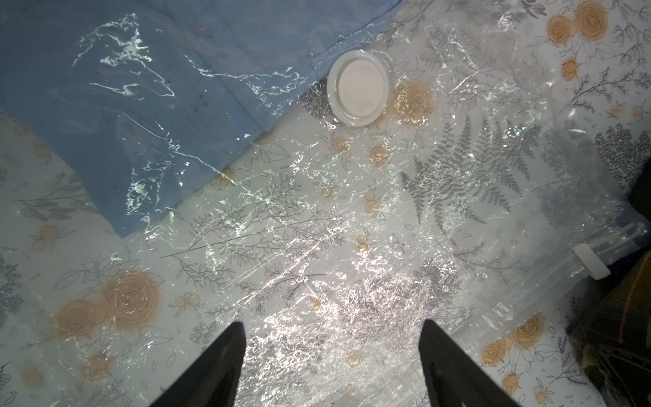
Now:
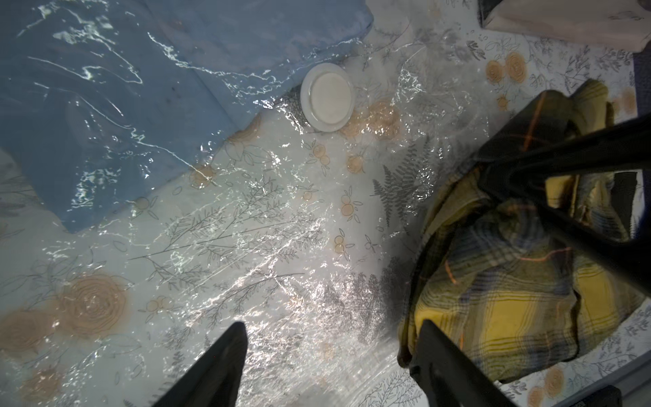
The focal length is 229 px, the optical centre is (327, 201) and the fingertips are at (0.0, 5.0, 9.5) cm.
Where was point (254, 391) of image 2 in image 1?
[287, 394]
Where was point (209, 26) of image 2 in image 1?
[231, 28]
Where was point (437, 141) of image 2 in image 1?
[481, 123]
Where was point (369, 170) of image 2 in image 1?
[395, 162]
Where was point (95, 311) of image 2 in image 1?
[133, 304]
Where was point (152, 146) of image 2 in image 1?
[186, 155]
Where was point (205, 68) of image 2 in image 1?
[229, 73]
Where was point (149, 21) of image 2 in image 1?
[176, 33]
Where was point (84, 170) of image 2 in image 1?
[130, 182]
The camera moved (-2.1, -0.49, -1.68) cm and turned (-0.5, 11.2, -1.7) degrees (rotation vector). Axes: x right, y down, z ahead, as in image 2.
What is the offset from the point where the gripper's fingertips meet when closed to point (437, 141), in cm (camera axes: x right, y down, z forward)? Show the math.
Match in image 1: (481, 123)
Lens distortion: small
With the camera's turn undone = (481, 123) rotated by (0.5, -11.2, 1.7) degrees = (425, 132)
Parallax in x = 425 - 437 = -12 px
Pixels from centre = 425 - 327 = 98 px
Depth = (focal length × move right - pixels from centre × move ahead) / parallax = (229 × (-2.1) - 98 × (-1.68)) / (-12) = (-480.9 - (-164.64)) / (-12) = -316.26 / (-12) = 26.4 cm
Right of the camera ≈ 12.7 cm
Down from the camera ≈ -6.5 cm
From the fingertips = (right, down, depth) - fingertips = (12.7, -6.5, 26.4) - (0.0, 5.0, 9.5) = (12.7, -11.5, 16.9) cm
If I closed now, would that point be between the fingertips? no
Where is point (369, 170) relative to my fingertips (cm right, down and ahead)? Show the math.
Match in image 1: (395, 162)
Lens distortion: small
With the camera's turn undone = (395, 162) rotated by (0.5, -11.2, 1.7) degrees = (350, 163)
Parallax in x = 350 - 369 = -19 px
Pixels from centre = 350 - 327 = 23 px
Depth = (focal length × move right - pixels from centre × move ahead) / parallax = (229 × (-2.1) - 23 × (-1.68)) / (-19) = (-480.9 - (-38.64)) / (-19) = -442.26 / (-19) = 23.3 cm
Right of the camera ≈ 4.2 cm
Down from the camera ≈ -3.0 cm
From the fingertips = (right, down, depth) - fingertips = (4.2, -3.0, 23.3) - (0.0, 5.0, 9.5) = (4.2, -8.0, 13.8) cm
If I closed now, would that point be between the fingertips? no
